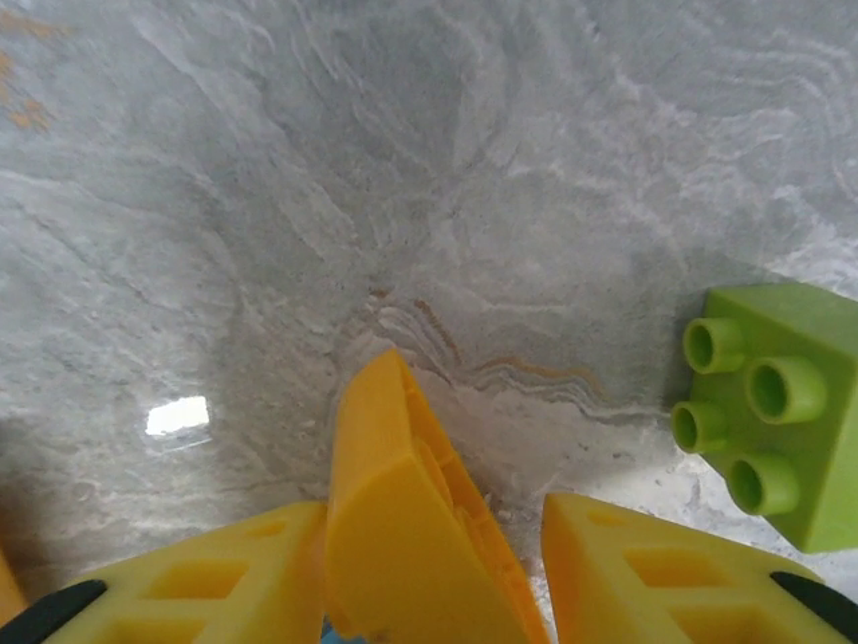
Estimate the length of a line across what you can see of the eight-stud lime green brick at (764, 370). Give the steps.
Real span ≈ 3.9 cm
Edge pixels: (764, 286), (764, 517)
Span in the image = 517 - 286 = 231 px
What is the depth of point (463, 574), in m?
0.070
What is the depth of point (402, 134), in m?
0.078
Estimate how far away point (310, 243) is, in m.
0.081
